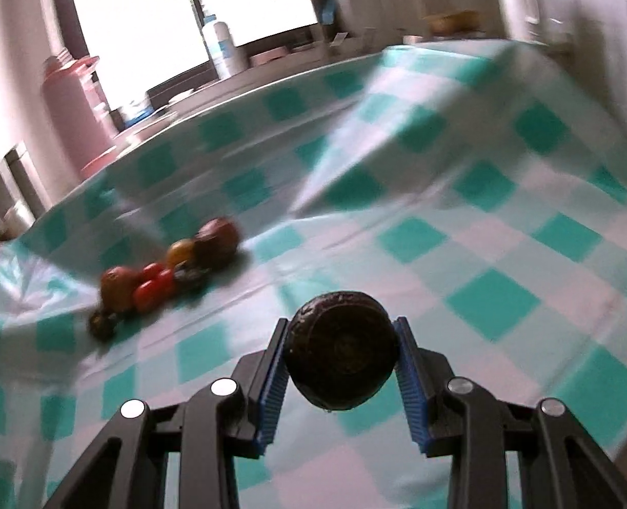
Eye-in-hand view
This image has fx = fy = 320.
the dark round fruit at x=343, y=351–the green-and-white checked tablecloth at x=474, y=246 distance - 8.4 inches
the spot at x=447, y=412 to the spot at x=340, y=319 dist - 1.8 inches
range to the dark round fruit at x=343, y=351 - 4.0 inches
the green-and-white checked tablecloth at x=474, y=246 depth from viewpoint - 10.3 inches
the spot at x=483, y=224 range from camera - 11.0 inches
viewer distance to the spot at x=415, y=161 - 13.7 inches
